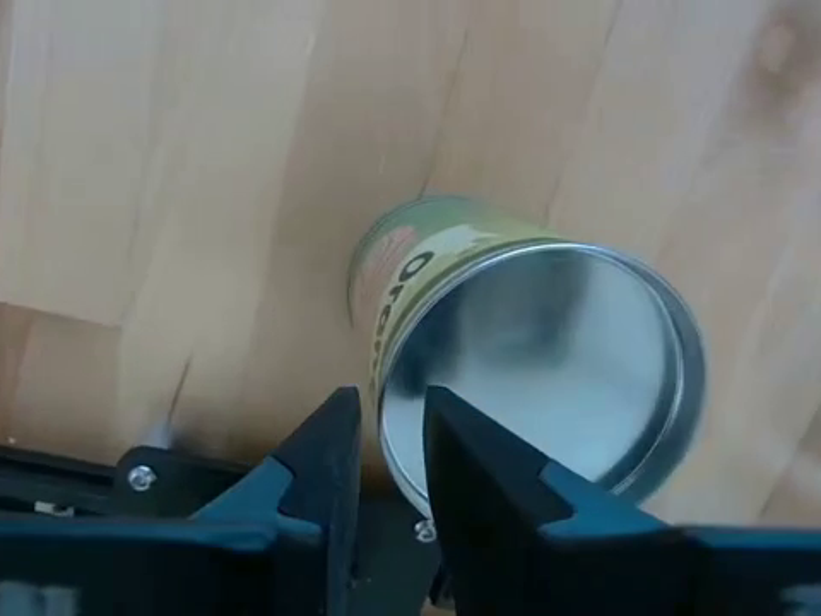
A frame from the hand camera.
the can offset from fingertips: right 0.027 m; up 0.015 m; forward 0.015 m
